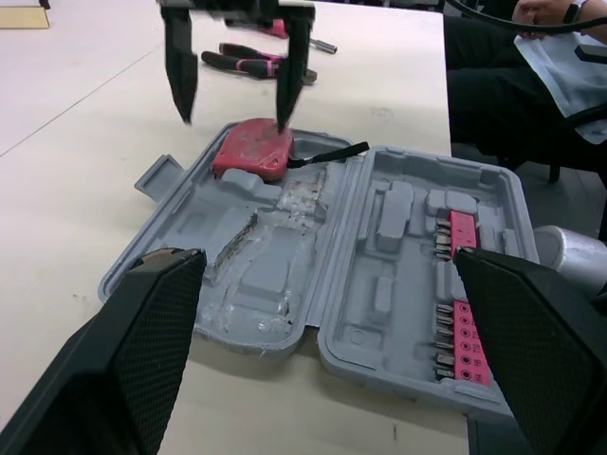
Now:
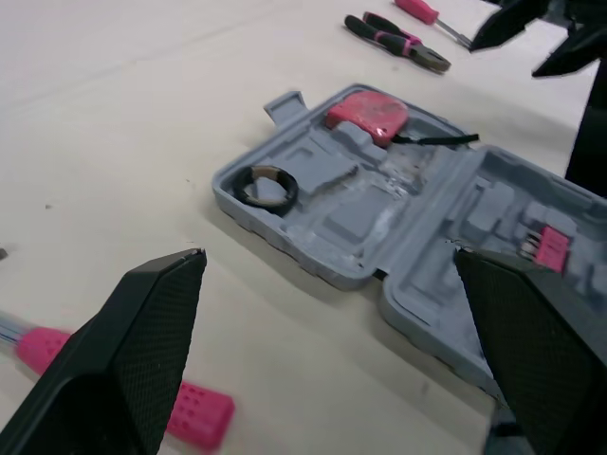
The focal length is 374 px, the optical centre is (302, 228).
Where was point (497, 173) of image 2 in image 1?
[391, 170]
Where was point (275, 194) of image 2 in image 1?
hidden
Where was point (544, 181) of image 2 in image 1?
[434, 165]
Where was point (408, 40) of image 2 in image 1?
[269, 61]
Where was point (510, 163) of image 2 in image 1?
[400, 158]
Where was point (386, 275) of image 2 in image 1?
[317, 328]
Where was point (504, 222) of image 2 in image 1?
[412, 220]
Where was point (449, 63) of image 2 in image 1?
[315, 73]
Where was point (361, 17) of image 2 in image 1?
[218, 50]
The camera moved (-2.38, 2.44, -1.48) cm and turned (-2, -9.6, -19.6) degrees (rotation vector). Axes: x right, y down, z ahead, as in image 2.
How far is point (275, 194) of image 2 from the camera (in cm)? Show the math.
Same point in image 1: hidden, so can't triangulate
Depth by eye ≈ 24.9 cm
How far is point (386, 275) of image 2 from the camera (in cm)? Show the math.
Same point in image 1: (317, 328)
Lens distortion: small
Without the rotation = (317, 328) rotated by (2, 9.6, 19.6) degrees = (346, 325)
Shift in y = 325 − 275 = 50 px
Pixels from centre = 325 − 228 = 97 px
Depth = (focal length × move down − pixels from centre × move ahead) / shift = (374 × 2.44 − 97 × (-1.48)) / 50 = (912.56 − (-143.56)) / 50 = 1056.12 / 50 = 21.1 cm
